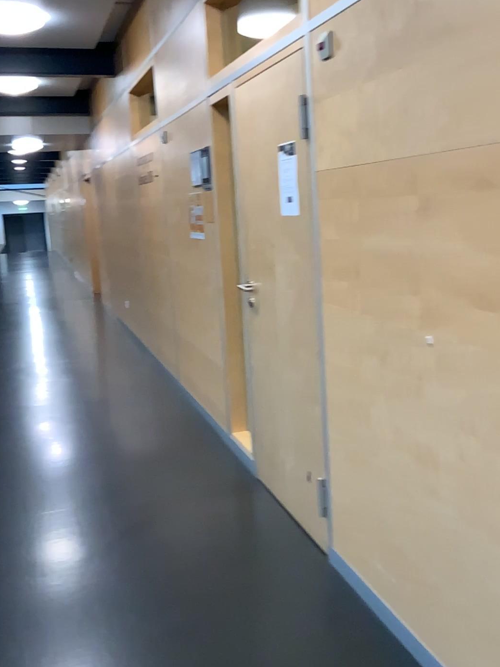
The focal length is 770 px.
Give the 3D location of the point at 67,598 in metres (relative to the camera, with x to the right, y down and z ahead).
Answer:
(-0.68, 0.99, 2.96)

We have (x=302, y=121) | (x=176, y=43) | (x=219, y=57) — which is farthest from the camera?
(x=176, y=43)

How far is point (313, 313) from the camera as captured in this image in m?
2.99

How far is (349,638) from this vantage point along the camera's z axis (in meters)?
2.56

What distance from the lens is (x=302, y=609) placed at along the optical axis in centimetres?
276

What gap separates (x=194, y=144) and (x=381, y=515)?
283cm

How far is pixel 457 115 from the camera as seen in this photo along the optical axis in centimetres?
187

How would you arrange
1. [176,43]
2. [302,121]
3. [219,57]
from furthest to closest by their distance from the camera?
[176,43] → [219,57] → [302,121]

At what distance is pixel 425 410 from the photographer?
2200 mm

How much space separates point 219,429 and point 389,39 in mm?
3111

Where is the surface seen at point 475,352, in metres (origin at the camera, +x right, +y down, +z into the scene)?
(0.57, 0.05, 1.91)

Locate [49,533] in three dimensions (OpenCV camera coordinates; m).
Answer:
(-0.90, 0.90, 3.53)

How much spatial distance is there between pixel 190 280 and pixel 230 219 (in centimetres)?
101

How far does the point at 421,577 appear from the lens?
2.34 metres

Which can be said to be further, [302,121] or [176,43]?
[176,43]

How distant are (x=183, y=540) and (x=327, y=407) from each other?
0.95 m

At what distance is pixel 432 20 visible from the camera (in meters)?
1.93

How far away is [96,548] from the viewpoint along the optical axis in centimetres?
336

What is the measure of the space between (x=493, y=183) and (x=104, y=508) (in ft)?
8.77

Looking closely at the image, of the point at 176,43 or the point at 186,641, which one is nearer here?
the point at 186,641

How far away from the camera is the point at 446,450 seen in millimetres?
2102

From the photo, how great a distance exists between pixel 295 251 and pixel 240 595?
1.34 m
